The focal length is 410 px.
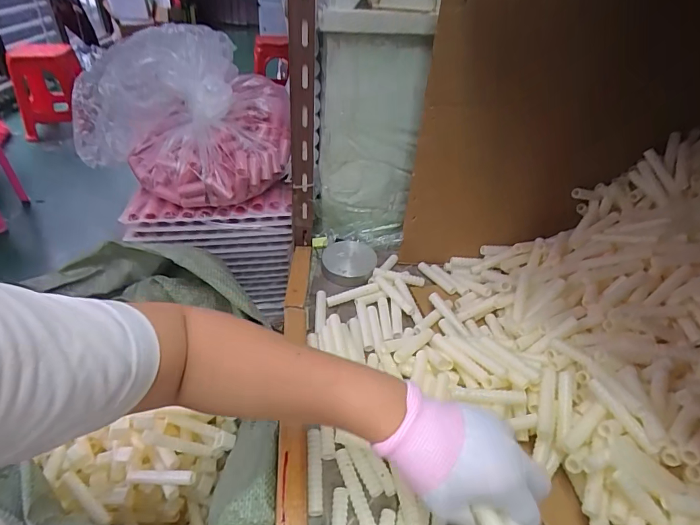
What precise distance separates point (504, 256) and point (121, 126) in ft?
2.350

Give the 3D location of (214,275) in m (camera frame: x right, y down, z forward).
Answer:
(-0.193, 0.018, 0.588)

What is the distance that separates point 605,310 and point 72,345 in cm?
55.4

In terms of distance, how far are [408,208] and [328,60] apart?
0.794ft

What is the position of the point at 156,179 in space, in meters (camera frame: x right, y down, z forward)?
(-0.321, -0.138, 0.688)

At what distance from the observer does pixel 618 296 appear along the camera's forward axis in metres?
0.531

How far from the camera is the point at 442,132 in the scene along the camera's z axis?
0.562 meters

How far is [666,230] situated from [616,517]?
0.355 m

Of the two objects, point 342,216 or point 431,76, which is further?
point 342,216

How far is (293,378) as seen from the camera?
32.0 cm

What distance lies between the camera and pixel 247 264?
2.523ft

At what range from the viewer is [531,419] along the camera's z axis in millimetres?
432

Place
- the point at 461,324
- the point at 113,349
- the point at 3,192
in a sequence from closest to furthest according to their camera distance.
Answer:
the point at 113,349, the point at 461,324, the point at 3,192

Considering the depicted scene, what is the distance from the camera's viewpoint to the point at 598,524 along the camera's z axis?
0.370 m

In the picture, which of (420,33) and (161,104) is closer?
(420,33)

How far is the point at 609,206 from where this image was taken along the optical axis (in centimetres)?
60.8

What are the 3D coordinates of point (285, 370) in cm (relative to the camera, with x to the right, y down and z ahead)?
(-5.0, 8.4, 32.1)

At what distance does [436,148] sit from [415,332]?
0.255m

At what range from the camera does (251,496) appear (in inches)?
15.50

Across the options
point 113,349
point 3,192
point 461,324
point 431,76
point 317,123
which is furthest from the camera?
point 3,192

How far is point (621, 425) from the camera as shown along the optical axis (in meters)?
0.405

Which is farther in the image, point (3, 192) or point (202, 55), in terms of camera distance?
point (3, 192)

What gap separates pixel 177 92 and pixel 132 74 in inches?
3.57
